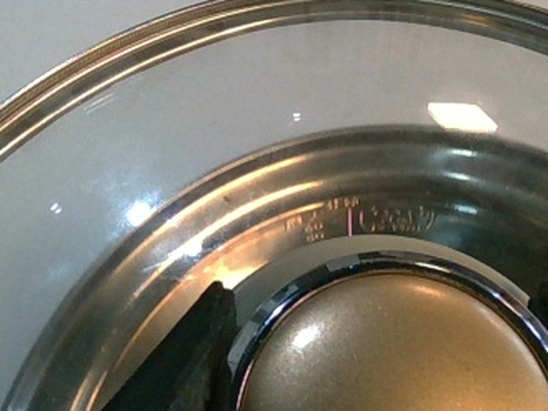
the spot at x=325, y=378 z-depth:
3.3 inches
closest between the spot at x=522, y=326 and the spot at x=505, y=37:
the spot at x=522, y=326
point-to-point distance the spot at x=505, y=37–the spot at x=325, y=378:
5.3 inches
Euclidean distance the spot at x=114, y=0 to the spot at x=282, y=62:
13.5 inches
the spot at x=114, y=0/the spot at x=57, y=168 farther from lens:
the spot at x=114, y=0
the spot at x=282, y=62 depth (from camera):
7.4 inches
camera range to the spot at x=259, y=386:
3.3 inches
